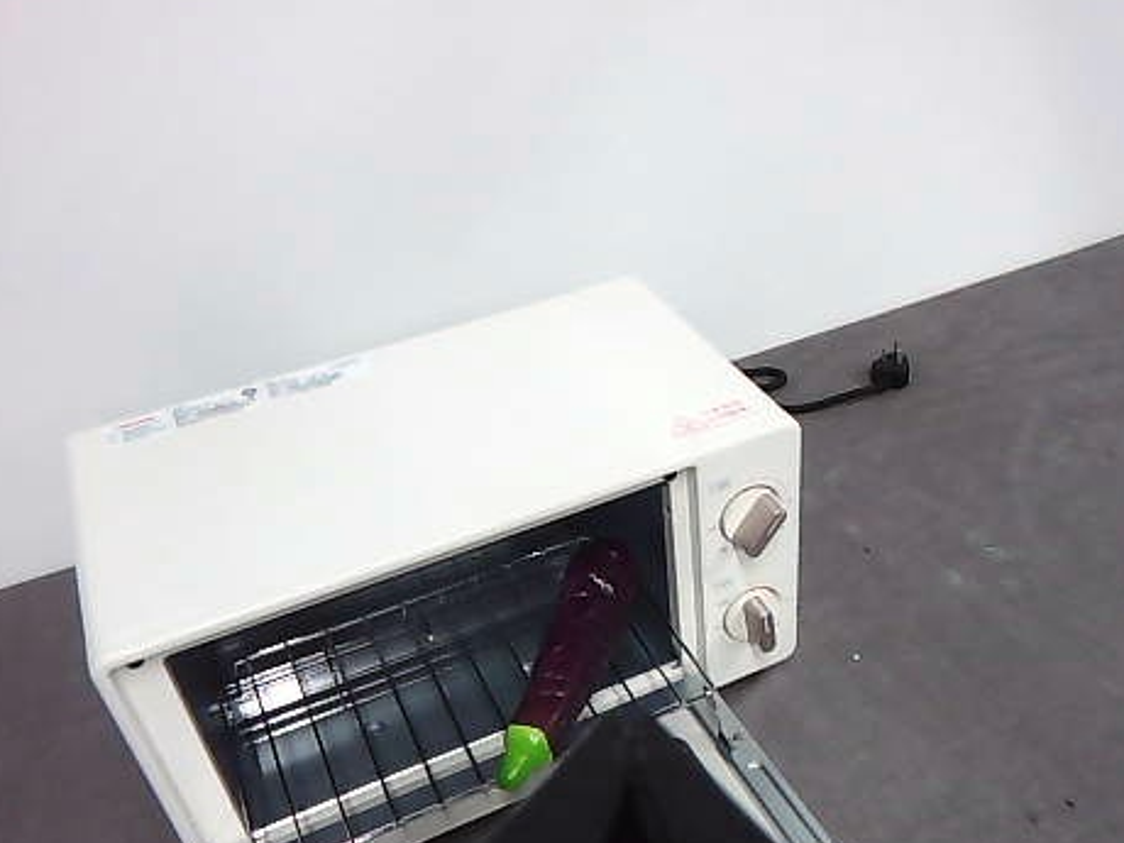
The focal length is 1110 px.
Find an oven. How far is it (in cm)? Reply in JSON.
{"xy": [441, 553], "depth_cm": 52.1}
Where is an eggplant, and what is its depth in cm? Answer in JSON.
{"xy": [572, 660], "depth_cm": 59.6}
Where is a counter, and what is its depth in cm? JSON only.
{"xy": [1100, 575], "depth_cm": 76.5}
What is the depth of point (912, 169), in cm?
99.1
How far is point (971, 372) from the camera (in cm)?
97.4
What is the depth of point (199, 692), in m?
0.568
